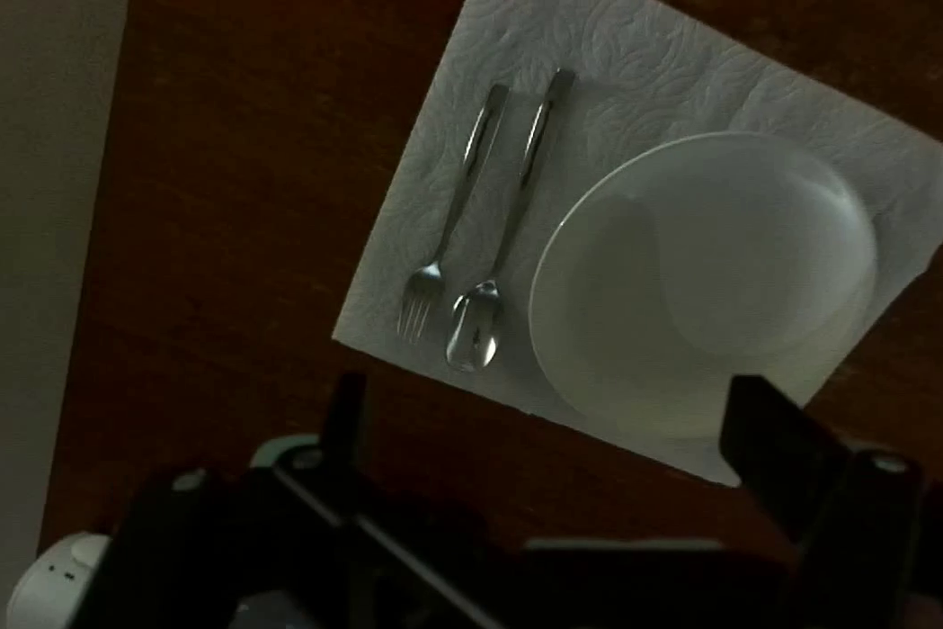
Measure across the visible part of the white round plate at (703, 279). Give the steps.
Actual span ≈ 22.8 cm
Edges: (541, 369), (863, 205)
Span in the image = √((863 − 541)² + (369 − 205)²) = 361 px
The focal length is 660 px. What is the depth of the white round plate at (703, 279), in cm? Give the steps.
Depth = focal length × actual span / span in the image = 660 × 22.8 / 361 = 41.7 cm
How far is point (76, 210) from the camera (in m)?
1.22
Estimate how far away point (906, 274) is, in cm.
45.0
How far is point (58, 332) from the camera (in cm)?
135.5
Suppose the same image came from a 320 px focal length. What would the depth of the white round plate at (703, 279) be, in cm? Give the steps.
Depth = focal length × actual span / span in the image = 320 × 22.8 / 361 = 20.2 cm
